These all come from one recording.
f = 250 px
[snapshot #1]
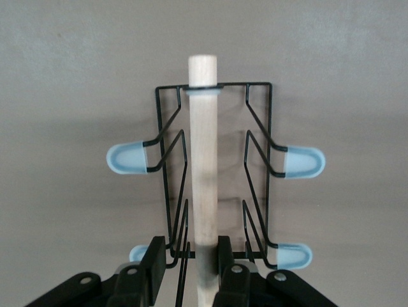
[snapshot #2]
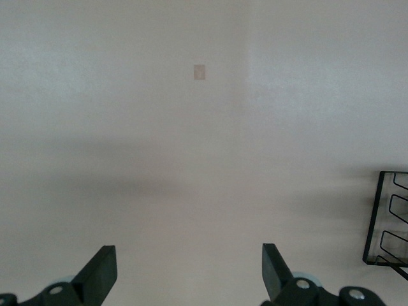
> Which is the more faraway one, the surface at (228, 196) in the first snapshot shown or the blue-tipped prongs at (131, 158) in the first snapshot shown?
the surface at (228, 196) in the first snapshot shown
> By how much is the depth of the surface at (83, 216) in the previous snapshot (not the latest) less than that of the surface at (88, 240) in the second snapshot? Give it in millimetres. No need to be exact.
233mm
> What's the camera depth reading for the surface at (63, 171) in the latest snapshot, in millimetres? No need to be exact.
around 545mm
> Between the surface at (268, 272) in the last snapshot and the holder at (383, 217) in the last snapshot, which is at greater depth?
the holder at (383, 217) in the last snapshot
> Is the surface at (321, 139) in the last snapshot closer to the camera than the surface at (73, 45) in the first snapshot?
no
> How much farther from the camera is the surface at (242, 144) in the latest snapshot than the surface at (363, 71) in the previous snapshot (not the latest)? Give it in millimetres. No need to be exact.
268mm
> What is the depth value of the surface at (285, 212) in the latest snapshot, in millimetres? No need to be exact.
around 565mm
